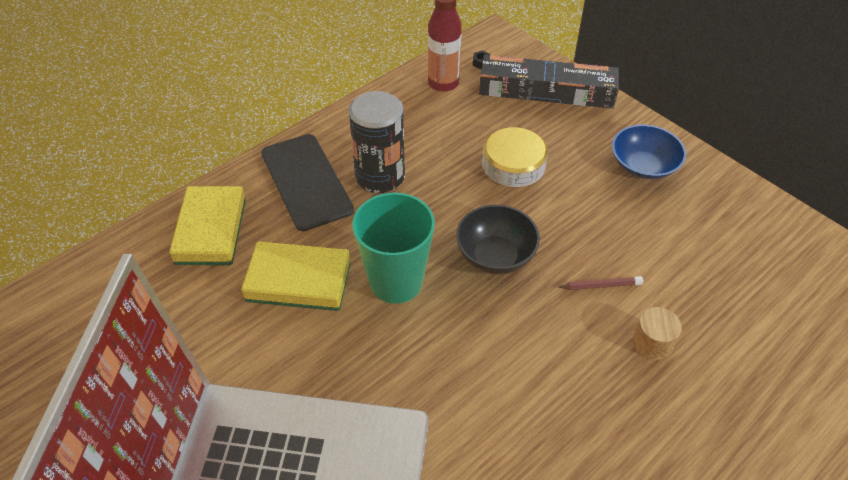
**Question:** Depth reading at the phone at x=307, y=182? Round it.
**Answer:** 40 inches.

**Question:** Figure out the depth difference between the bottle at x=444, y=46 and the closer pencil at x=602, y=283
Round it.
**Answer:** 7 inches.

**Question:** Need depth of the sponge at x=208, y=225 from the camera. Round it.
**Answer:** 37 inches.

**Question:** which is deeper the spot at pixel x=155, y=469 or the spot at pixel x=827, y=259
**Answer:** The spot at pixel x=827, y=259.

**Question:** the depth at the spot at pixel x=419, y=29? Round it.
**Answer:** 107 inches.

